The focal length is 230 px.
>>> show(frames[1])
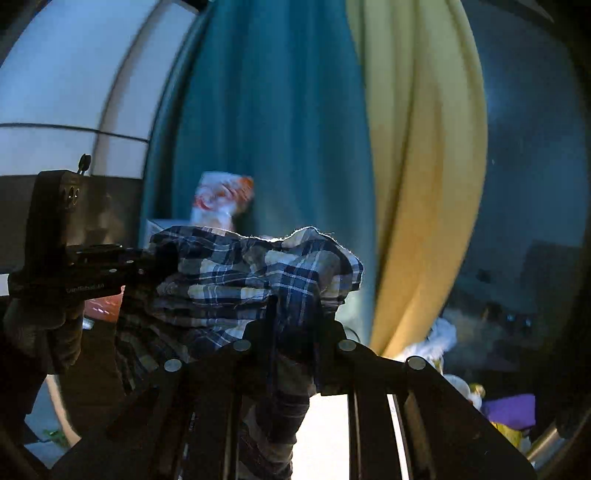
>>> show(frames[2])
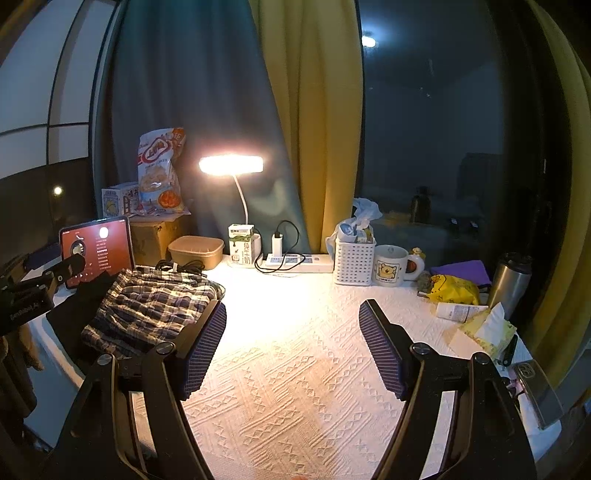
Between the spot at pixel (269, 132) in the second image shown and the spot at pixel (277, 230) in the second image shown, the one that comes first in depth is the spot at pixel (269, 132) in the second image shown.
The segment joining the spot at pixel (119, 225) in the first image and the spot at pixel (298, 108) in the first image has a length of 0.594 m.
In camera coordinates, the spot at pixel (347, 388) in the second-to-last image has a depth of 0.064 m.
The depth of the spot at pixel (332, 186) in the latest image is 0.531 m.
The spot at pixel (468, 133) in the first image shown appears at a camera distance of 0.256 m.
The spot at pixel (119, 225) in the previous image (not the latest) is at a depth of 0.541 m.
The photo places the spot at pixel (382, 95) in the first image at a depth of 0.328 m.
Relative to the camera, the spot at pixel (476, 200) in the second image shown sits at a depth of 0.625 m.
